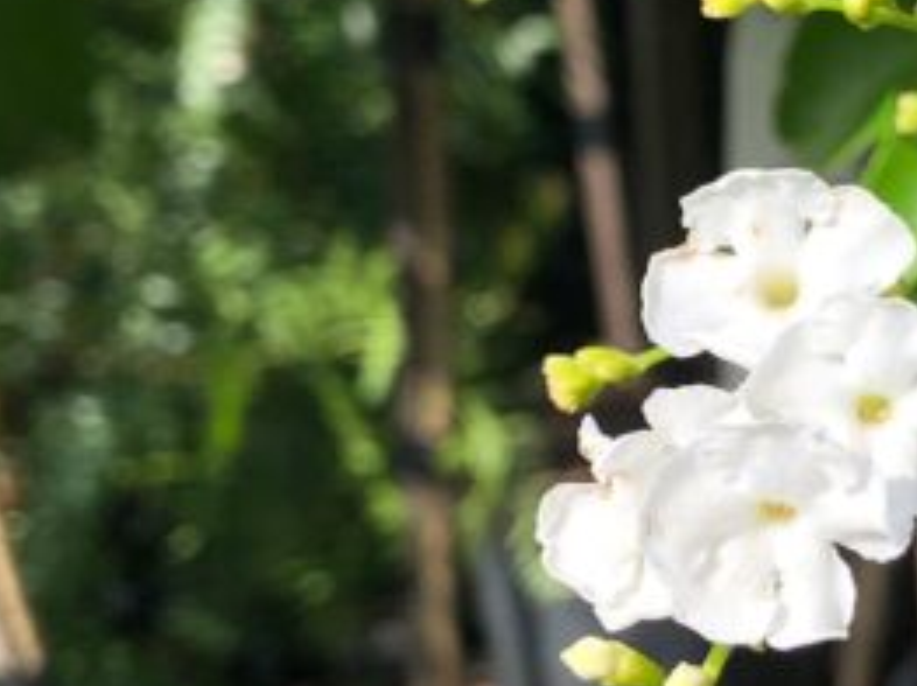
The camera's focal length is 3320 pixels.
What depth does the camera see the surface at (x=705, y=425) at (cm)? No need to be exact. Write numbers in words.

Thirty-three centimetres

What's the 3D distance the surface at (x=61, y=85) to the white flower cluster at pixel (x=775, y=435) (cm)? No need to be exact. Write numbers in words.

Nineteen centimetres

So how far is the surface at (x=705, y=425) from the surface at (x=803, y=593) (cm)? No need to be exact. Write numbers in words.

Two centimetres

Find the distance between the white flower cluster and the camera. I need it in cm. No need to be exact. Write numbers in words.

Thirty-three centimetres

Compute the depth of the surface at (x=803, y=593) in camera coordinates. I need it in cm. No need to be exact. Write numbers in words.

Thirty-three centimetres

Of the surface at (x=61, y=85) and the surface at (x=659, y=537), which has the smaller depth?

The surface at (x=659, y=537)

